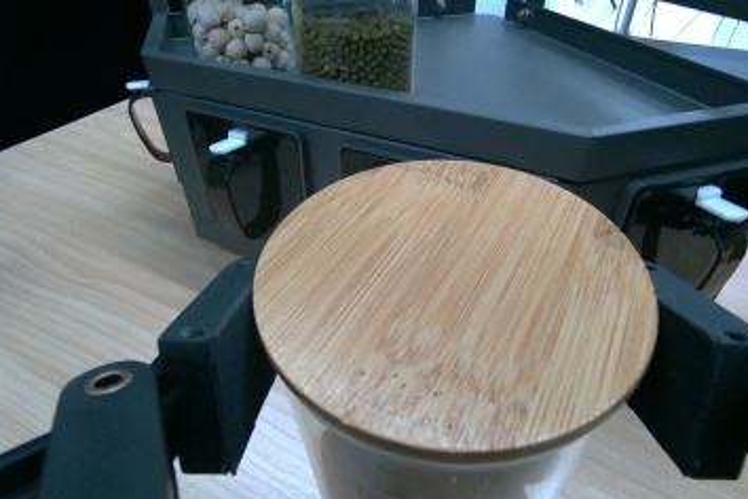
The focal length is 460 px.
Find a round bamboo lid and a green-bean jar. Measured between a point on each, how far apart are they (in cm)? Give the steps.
Round bamboo lid: pixel (457, 311), depth ~ 6.1 cm
Green-bean jar: pixel (356, 34), depth ~ 22.1 cm
Gap across the image ~ 11.7 cm
Depth gap = 22.1 - 6.1 = 16.0 cm
Straight-line distance = sqrt(gap across the image**2 + depth gap**2) = sqrt(11.7**2 + 16.0**2) = 19.8 cm
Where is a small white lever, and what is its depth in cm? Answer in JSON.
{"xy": [713, 204], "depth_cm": 20.4}
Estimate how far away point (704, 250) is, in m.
0.21
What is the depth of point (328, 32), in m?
0.22
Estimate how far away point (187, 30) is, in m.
0.37
